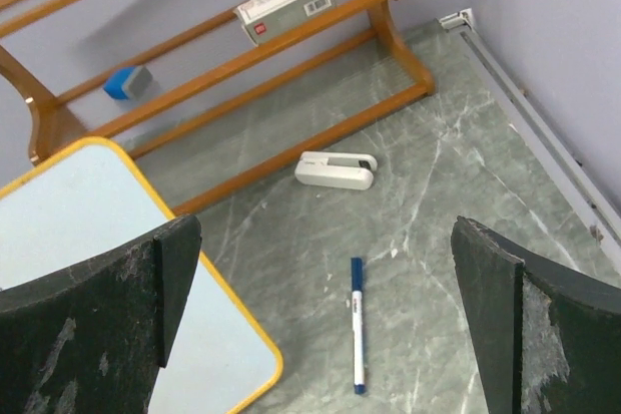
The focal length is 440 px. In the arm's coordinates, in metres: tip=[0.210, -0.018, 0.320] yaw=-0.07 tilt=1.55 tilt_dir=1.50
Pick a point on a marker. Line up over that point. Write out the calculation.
Marker: at (357, 259)
Spot straight below the gripper: (432, 407)
Offset right in the image ≈ -0.064 m
Offset up in the image ≈ 0.151 m
Image right, in the arm's axes = (cos(yaw), sin(yaw)) = (cos(-0.07), sin(-0.07)) = (0.998, -0.070)
Image up, in the arm's axes = (-sin(yaw), cos(yaw)) = (0.070, 0.998)
Move = offset right × image right + offset up × image up = -0.064 × (0.998, -0.070) + 0.151 × (0.070, 0.998) = (-0.053, 0.155) m
Goal = tip + move = (0.210, -0.018) + (-0.053, 0.155) = (0.157, 0.137) m
Distance to move = √((-0.053)² + 0.155²) = 0.164 m
Lined up before moving (within 0.02 m)? 0.164 ≥ 0.02, so no
